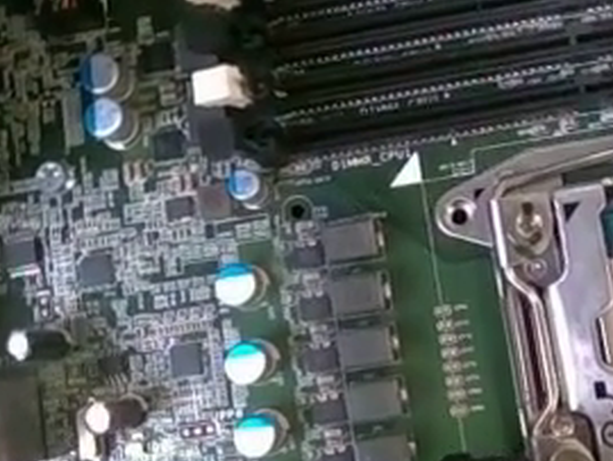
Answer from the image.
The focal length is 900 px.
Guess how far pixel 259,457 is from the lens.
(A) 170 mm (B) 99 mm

(A)

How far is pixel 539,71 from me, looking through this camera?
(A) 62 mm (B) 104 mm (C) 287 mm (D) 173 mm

(D)

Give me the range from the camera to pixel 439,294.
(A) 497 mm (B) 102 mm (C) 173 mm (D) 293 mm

(C)

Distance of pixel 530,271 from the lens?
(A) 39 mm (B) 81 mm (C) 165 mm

(C)

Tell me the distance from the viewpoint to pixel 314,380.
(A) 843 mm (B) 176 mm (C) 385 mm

(B)

